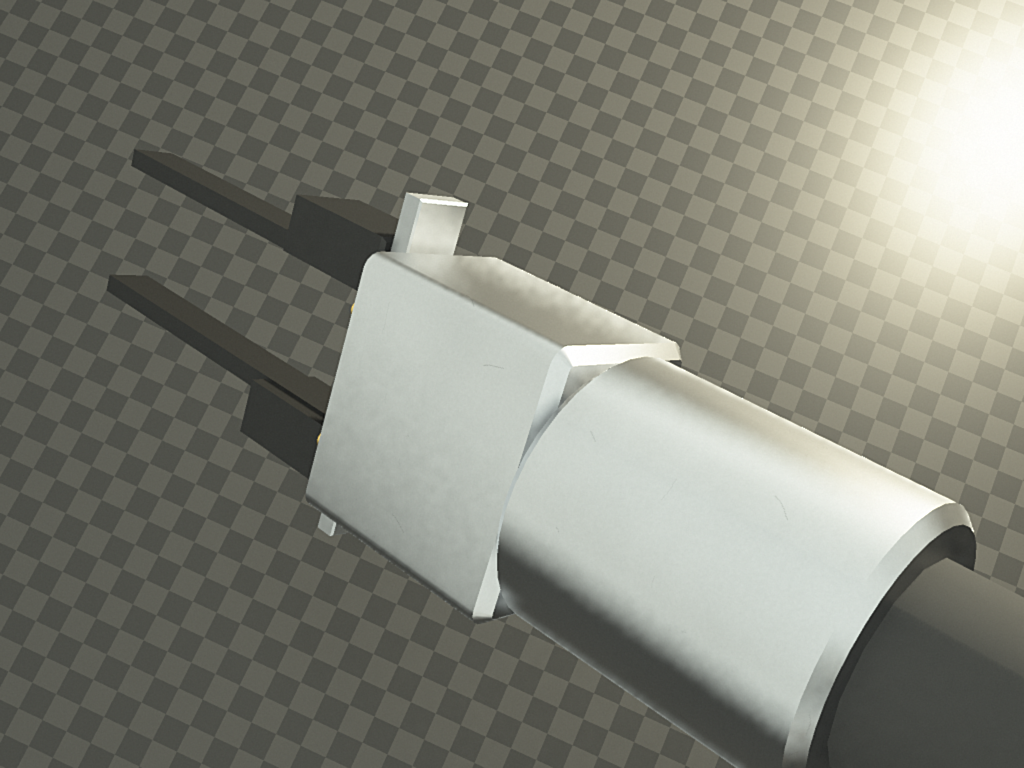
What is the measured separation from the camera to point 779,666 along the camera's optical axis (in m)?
0.213

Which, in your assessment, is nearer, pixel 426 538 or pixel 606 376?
pixel 606 376

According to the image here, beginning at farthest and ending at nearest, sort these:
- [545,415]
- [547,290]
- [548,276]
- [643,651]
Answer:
[548,276]
[547,290]
[545,415]
[643,651]

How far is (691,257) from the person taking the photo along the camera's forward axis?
24.25 inches

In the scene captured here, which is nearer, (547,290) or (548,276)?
(547,290)

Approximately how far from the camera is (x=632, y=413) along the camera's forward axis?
24.6 centimetres

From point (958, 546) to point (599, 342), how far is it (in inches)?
3.23

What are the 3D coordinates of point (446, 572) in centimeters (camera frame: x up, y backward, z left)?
(-4.1, -27.3, 1.4)

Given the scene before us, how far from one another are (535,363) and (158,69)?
1.510 ft

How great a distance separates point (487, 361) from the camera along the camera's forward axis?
26.3 centimetres

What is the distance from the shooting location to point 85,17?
653 millimetres

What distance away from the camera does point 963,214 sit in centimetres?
62.3

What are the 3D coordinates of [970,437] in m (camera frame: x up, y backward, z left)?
(-0.025, -0.591, -0.217)

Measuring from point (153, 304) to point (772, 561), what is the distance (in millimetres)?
219

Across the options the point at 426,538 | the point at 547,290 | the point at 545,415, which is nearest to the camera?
the point at 545,415

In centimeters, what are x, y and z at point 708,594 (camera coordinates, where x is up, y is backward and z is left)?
(-3.7, -22.2, -3.5)

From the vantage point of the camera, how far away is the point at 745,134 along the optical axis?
2.083 ft

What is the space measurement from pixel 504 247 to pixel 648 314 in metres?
0.078

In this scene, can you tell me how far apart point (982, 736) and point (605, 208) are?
0.446 meters

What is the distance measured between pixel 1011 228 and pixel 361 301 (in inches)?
17.38

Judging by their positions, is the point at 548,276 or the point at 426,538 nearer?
the point at 426,538

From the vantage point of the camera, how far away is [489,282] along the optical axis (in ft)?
0.949

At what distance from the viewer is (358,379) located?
288mm
